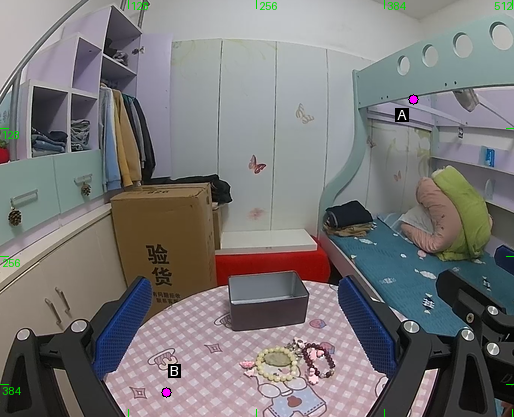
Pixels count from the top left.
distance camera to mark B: 9.5 inches
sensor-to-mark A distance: 61.3 inches
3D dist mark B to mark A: 93.2 inches
